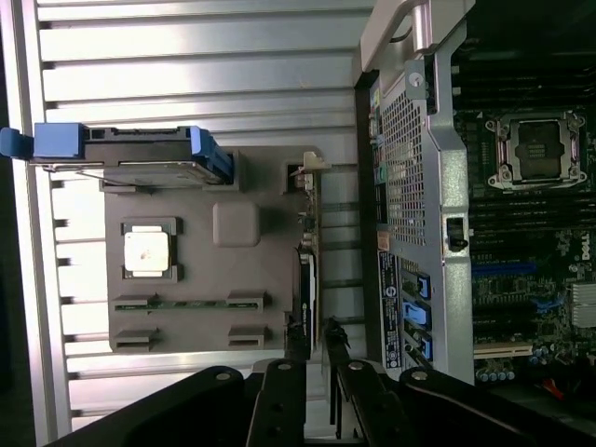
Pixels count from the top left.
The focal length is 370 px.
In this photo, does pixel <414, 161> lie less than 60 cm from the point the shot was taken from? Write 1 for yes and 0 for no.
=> 1
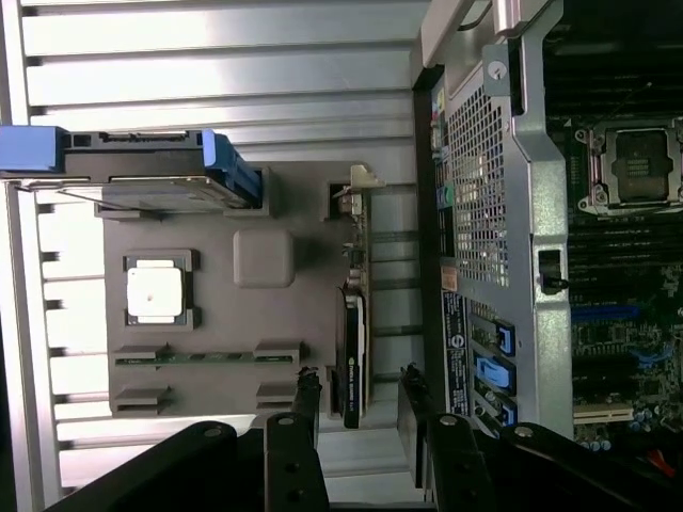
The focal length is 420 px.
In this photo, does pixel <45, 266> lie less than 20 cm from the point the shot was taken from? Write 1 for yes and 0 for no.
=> 0
